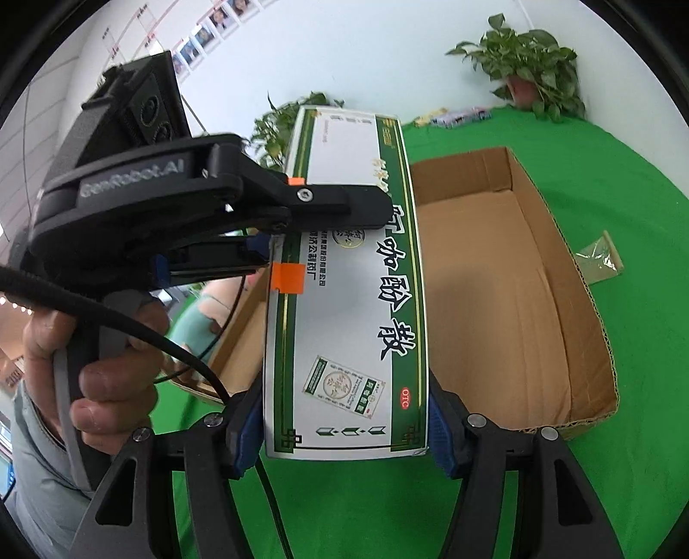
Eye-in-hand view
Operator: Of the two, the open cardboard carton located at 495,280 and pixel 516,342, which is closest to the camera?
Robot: pixel 516,342
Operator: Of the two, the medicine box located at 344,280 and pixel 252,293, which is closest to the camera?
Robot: medicine box located at 344,280
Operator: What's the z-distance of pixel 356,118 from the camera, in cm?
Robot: 13
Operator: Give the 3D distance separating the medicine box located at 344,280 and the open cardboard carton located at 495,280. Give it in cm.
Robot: 22
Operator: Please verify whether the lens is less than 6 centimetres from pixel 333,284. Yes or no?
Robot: no
